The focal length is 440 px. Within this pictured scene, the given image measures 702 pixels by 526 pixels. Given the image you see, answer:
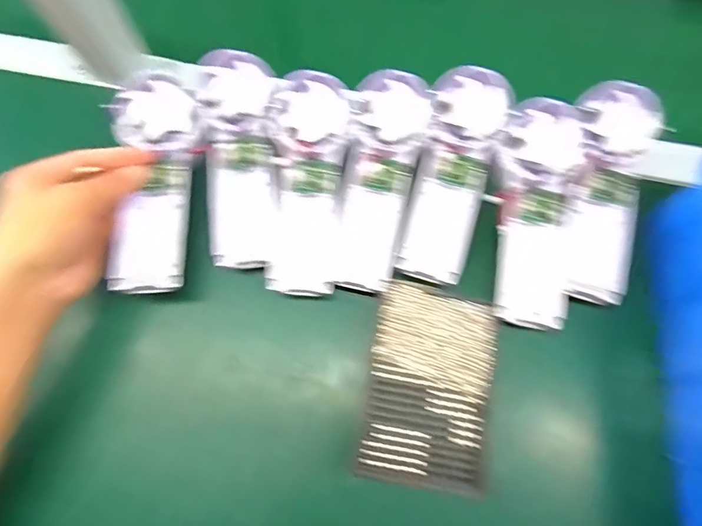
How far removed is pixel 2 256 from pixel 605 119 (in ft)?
1.454

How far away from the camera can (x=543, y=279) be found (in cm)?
33.2

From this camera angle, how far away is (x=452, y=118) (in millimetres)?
362

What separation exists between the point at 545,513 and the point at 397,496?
151 mm

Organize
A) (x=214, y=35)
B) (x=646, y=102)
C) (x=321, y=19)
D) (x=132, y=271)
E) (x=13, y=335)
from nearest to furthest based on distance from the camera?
(x=13, y=335), (x=132, y=271), (x=646, y=102), (x=214, y=35), (x=321, y=19)

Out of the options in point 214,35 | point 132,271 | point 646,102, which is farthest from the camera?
point 214,35

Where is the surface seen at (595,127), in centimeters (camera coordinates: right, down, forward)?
(20.2, -11.2, 36.5)

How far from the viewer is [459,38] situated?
1.045 meters

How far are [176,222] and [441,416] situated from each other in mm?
242

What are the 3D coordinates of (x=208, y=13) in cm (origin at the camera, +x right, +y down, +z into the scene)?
(-27.4, -48.0, 84.9)

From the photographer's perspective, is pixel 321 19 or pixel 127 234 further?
pixel 321 19

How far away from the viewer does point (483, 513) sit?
1.495 feet

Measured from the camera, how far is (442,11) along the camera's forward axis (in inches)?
39.97

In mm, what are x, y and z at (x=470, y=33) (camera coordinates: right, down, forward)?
(279, -537, 1035)

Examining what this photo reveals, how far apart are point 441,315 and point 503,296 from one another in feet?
0.155

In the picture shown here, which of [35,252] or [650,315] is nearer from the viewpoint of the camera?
[35,252]

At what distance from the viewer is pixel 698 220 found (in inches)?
12.25

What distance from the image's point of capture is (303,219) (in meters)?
0.347

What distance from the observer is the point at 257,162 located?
35.8 cm

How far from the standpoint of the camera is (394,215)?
34.5 cm

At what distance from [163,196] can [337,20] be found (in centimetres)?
84.3

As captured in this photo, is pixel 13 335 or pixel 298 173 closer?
pixel 13 335

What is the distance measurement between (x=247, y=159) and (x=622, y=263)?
301 mm
